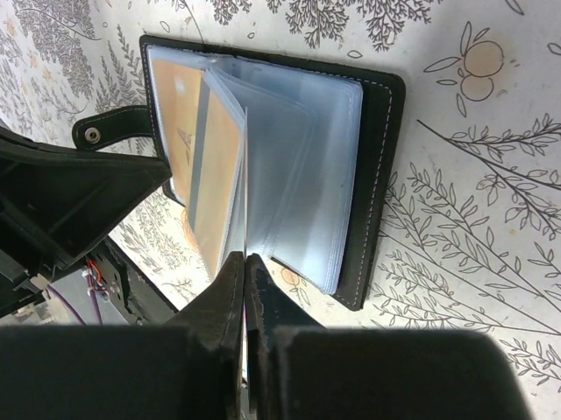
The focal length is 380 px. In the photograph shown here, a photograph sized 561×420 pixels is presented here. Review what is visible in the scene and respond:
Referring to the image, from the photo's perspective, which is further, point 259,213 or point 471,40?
point 259,213

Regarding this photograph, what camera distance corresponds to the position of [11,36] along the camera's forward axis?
35.4cm

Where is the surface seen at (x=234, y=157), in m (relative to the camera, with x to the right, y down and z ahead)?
(-0.020, -0.022, 0.159)

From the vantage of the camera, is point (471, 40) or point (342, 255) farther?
point (342, 255)

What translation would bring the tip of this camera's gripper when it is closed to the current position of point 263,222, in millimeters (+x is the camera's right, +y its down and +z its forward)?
(5, -14, 36)

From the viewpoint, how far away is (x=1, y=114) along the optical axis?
1.665 ft

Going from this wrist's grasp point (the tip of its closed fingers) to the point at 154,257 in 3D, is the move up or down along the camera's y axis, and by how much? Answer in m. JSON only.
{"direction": "down", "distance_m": 0.022}

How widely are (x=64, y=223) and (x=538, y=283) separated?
0.222m

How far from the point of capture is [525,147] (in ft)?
0.372

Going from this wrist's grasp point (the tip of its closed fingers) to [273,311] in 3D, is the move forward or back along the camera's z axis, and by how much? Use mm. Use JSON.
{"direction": "back", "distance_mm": 62}

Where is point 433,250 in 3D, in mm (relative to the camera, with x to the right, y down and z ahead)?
(56, 15, 146)

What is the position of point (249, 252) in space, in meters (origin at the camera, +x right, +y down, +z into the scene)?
(-0.016, 0.021, 0.189)

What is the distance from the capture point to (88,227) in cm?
21.6

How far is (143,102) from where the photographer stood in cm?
23.9

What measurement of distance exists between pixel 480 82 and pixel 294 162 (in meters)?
0.074

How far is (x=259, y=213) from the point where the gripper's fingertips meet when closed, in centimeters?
3.7

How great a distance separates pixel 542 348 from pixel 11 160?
0.245 m

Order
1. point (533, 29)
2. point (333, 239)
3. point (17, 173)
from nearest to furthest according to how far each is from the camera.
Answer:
1. point (533, 29)
2. point (333, 239)
3. point (17, 173)

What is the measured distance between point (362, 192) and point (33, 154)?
0.170 meters

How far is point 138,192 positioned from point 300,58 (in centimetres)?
13.3

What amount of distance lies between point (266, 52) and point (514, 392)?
153 millimetres

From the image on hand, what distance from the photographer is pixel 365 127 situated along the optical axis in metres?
0.137

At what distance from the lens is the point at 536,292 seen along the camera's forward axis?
0.127 meters

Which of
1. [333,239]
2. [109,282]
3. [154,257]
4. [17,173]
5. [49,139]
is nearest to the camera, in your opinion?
[333,239]

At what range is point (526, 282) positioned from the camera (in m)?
0.128

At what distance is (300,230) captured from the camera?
178mm
